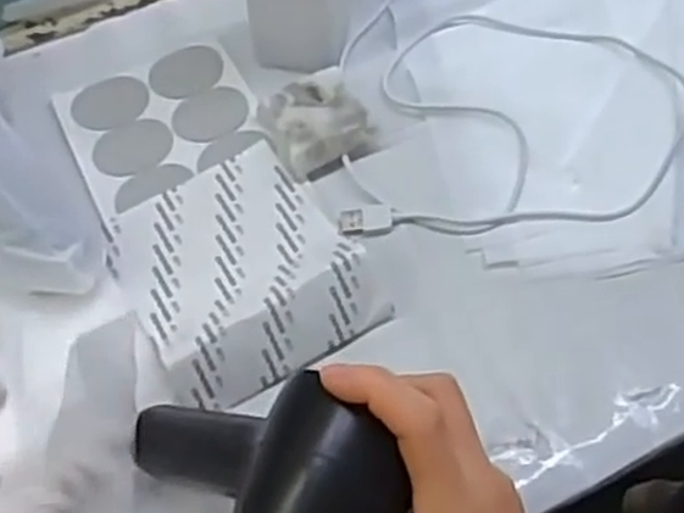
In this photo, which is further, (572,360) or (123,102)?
(123,102)

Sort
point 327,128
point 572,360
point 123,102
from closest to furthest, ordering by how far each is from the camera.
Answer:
1. point 572,360
2. point 327,128
3. point 123,102

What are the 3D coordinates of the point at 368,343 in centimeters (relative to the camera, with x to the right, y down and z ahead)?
(1.4, 4.3, 47.3)

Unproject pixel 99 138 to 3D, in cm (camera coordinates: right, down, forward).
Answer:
(-14.6, -7.3, 56.6)

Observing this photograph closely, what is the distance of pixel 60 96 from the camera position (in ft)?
1.92

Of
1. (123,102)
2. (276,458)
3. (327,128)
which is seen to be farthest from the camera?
(123,102)

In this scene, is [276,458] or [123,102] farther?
[123,102]

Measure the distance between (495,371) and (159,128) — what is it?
255 millimetres

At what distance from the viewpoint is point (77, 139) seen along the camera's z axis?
565 millimetres

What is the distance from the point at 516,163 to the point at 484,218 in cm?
4.1

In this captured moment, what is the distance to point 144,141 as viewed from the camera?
563 millimetres

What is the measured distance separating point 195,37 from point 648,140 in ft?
0.99

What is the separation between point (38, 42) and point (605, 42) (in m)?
0.38

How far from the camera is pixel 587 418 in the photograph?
0.46 meters

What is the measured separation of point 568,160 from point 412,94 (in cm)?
10.6

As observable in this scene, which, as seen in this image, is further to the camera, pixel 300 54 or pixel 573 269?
pixel 300 54

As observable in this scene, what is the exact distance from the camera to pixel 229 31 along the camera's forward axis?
0.61 m

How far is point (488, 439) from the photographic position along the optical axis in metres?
0.45

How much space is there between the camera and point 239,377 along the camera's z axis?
0.46 meters

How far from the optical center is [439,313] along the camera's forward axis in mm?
482

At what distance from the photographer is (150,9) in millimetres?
630

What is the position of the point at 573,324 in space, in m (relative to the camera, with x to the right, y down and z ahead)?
(0.122, 0.035, 0.480)

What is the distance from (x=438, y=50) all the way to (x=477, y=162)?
96mm
